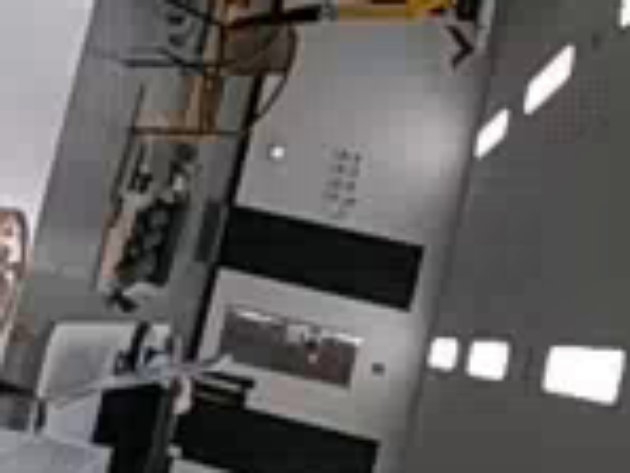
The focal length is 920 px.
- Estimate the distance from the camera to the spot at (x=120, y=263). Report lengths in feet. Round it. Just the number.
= 17
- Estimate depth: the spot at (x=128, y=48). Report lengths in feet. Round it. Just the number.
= 14
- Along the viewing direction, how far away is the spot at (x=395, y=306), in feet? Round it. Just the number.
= 26
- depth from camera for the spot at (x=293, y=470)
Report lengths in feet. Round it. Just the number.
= 26
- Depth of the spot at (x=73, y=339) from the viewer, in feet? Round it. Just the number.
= 4
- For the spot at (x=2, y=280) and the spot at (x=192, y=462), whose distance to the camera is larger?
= spot at (x=192, y=462)
